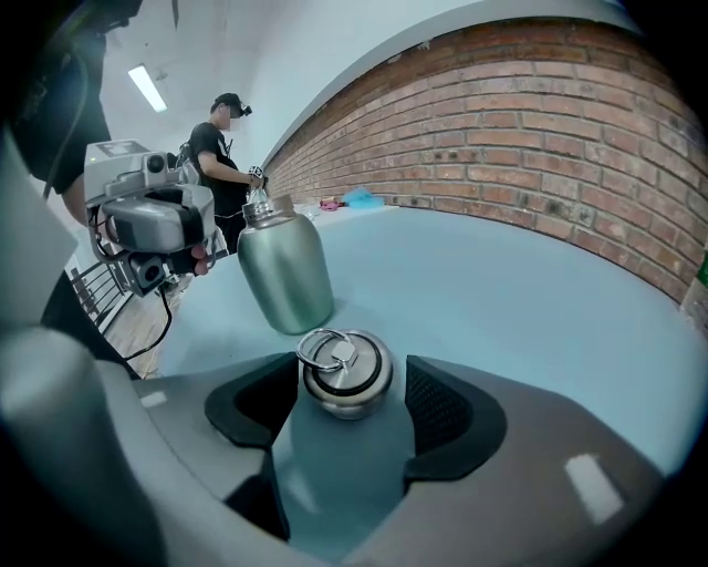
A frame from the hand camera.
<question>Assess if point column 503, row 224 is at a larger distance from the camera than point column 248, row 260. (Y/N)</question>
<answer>Y</answer>
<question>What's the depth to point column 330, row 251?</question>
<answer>33.6 centimeters</answer>
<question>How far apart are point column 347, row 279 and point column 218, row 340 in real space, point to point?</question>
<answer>18.6 centimeters</answer>
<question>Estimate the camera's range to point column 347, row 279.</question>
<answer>23.7 centimeters</answer>
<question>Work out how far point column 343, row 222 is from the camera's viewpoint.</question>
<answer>54.3 centimeters</answer>
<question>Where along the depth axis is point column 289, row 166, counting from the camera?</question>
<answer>153.8 centimeters</answer>
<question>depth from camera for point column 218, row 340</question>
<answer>16.4 centimeters</answer>
